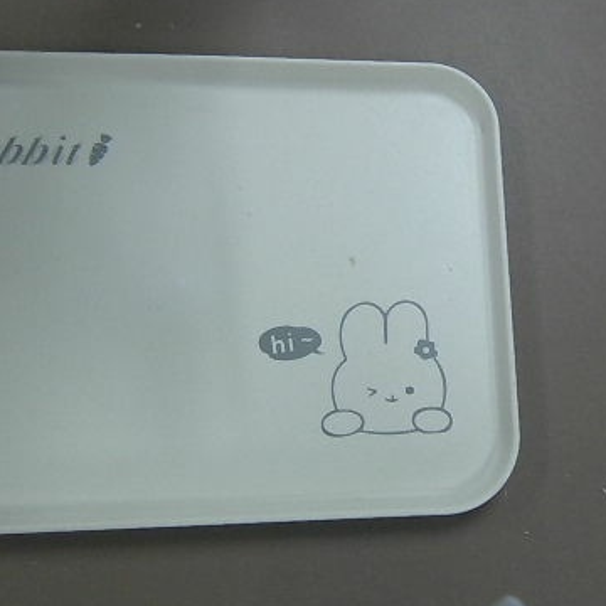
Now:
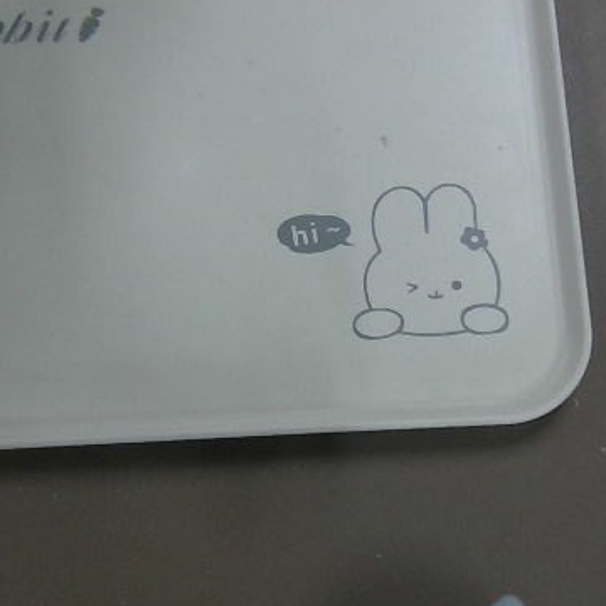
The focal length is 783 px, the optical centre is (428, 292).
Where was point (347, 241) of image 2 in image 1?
[318, 350]
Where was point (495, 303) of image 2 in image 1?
[441, 407]
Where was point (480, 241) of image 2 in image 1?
[431, 352]
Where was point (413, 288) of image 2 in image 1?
[372, 392]
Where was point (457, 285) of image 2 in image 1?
[409, 390]
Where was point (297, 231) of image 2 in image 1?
[275, 340]
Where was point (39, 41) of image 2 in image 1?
[54, 163]
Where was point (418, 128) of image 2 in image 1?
[381, 251]
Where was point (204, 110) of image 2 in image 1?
[197, 230]
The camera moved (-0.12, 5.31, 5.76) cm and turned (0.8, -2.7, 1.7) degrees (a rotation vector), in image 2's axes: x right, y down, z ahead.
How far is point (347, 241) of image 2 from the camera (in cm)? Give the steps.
In image 1: (318, 350)
Lens distortion: small
Without the rotation = (318, 350) rotated by (-0.8, 2.7, -1.7) degrees = (357, 363)
Disparity in y = 363 − 241 = 122 px
Pixels from centre = 363 − 292 = 71 px
Depth = (focal length × move down − pixels from centre × move ahead) ÷ disparity = (783 × 5.31 − 71 × 5.76) ÷ 122 = (4157.73 − 408.96) ÷ 122 = 3748.77 ÷ 122 = 30.7 cm
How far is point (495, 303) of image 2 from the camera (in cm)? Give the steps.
In image 1: (441, 407)
Lens distortion: small
Without the rotation = (441, 407) rotated by (-0.8, 2.7, -1.7) degrees = (482, 417)
Disparity in y = 417 − 303 = 114 px
Pixels from centre = 417 − 292 = 125 px
Depth = (focal length × move down − pixels from centre × move ahead) ÷ disparity = (783 × 5.31 − 125 × 5.76) ÷ 114 = (4157.73 − 720) ÷ 114 = 3437.73 ÷ 114 = 30.2 cm
